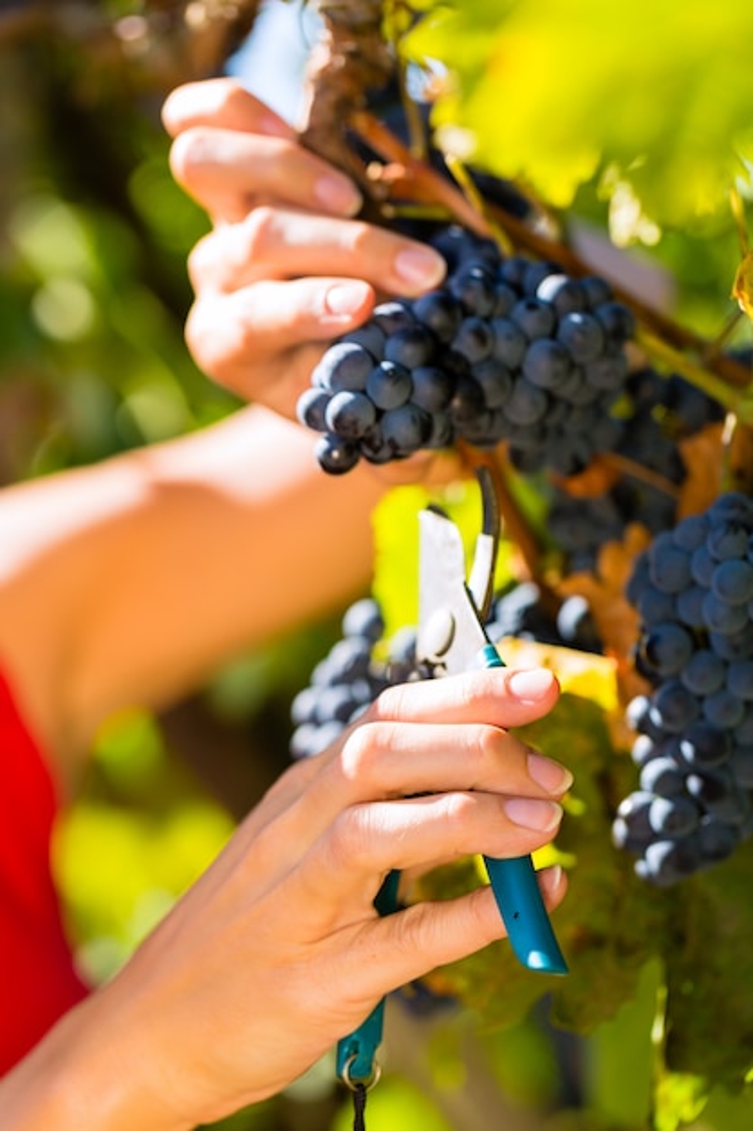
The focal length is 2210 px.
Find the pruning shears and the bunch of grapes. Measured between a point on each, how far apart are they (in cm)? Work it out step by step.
Pruning shears: pixel (445, 658), depth ≈ 66.5 cm
Bunch of grapes: pixel (475, 365), depth ≈ 71.0 cm
Gap in the image plane ≈ 9.3 cm
Depth gap = 71.0 − 66.5 = 4.5 cm
Straight-line distance = √(gap in the image plane² + depth gap²) = √(9.3² + 4.5²) = 10.3 cm
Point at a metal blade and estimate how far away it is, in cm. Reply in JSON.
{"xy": [445, 597], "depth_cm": 66.7}
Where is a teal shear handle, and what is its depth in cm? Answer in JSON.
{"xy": [522, 893], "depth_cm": 61.3}
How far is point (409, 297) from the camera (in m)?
0.72
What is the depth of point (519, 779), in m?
0.61
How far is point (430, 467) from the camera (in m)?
0.77
